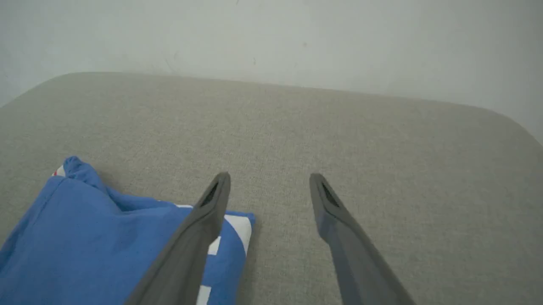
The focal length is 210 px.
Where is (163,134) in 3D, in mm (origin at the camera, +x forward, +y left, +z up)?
(341, 175, 29)

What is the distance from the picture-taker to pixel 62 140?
0.328 m

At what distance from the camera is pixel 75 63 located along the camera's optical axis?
66.6cm

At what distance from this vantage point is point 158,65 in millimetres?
612

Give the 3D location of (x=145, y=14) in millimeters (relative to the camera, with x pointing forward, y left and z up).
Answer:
(517, 318, 353)

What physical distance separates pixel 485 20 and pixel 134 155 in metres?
0.683

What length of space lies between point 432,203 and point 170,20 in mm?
657

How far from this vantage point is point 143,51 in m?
0.591

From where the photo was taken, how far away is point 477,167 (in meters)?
0.298

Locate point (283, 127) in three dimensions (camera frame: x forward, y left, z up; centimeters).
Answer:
(35.4, -2.2, 4.1)

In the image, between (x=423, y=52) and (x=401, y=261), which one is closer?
(x=401, y=261)

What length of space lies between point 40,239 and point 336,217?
0.900ft

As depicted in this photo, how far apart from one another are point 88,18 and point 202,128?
553mm

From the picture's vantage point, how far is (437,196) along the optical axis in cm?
25.6

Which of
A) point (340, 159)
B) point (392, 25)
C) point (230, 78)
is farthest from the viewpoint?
point (230, 78)

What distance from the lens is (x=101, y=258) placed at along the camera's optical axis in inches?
7.09

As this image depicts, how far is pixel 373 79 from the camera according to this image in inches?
20.09

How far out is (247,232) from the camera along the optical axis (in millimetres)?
202

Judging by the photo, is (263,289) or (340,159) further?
(340,159)

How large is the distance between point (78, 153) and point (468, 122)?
0.676 meters

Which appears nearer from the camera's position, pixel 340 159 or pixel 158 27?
pixel 340 159

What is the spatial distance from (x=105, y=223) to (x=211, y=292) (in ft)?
0.416

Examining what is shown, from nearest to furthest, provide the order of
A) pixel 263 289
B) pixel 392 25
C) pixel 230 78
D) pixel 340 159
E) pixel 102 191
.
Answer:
pixel 263 289
pixel 102 191
pixel 340 159
pixel 392 25
pixel 230 78
